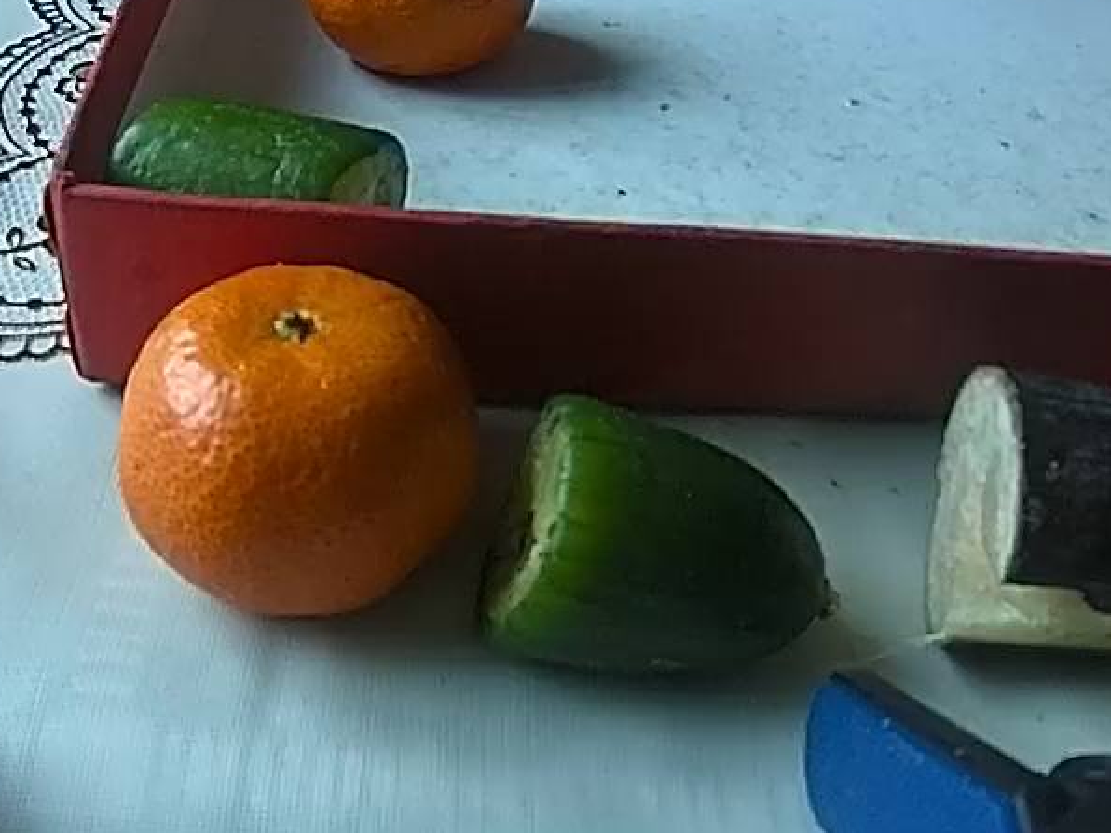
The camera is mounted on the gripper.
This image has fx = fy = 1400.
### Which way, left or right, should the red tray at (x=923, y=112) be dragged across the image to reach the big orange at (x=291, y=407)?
left

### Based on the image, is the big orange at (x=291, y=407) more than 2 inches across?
no

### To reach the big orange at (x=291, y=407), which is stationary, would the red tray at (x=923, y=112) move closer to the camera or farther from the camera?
closer

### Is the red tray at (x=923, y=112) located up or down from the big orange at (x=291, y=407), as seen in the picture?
up

